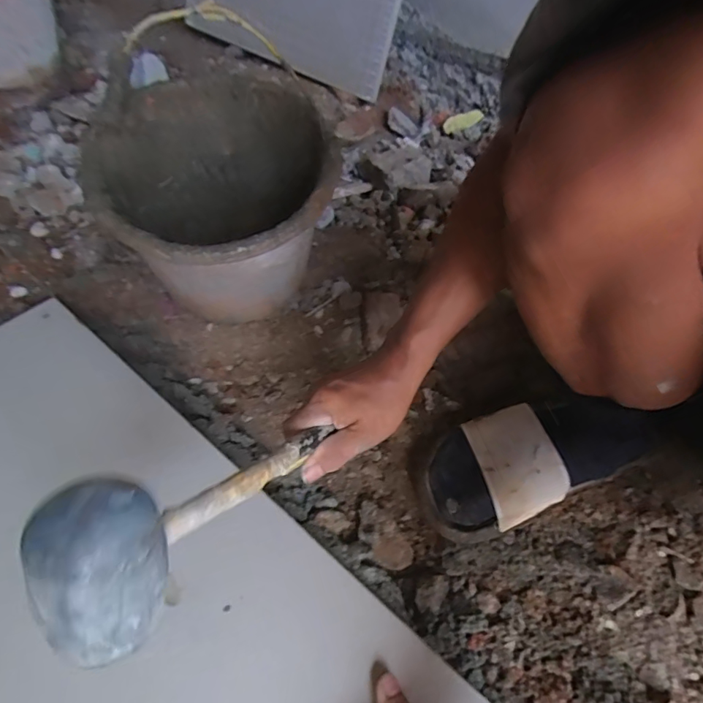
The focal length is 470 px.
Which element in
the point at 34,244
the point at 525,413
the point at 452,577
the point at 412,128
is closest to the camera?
the point at 452,577

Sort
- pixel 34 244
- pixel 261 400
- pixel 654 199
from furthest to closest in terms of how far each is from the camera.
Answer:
1. pixel 34 244
2. pixel 261 400
3. pixel 654 199

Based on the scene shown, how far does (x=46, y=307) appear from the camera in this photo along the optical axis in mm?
576

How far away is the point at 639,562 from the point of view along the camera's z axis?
1.507 feet

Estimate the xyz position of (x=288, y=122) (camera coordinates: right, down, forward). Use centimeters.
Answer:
(-7.5, -27.2, 55.3)

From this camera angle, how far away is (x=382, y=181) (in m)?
0.85

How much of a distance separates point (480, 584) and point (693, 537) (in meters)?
0.24

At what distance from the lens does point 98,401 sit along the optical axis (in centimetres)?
49.9

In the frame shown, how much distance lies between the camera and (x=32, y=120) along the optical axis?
0.94 meters

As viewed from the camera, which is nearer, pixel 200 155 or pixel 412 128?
pixel 200 155

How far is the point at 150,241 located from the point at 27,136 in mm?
727

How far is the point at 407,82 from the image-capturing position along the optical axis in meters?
1.05

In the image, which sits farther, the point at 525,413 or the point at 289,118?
the point at 289,118

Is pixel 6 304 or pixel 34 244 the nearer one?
pixel 6 304

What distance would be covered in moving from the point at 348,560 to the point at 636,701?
25.6 cm

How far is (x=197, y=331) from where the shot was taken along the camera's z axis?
596 millimetres

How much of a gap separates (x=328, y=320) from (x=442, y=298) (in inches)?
10.78

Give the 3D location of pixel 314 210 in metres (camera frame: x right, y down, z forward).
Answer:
(-0.036, -0.138, 0.456)

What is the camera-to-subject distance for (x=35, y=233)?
715mm

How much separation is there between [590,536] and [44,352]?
2.048 ft

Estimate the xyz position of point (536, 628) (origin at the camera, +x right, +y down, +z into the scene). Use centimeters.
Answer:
(16.5, 24.6, 41.4)

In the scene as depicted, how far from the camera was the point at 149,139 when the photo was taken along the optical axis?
55.9cm

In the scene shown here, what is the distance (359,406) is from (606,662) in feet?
1.02
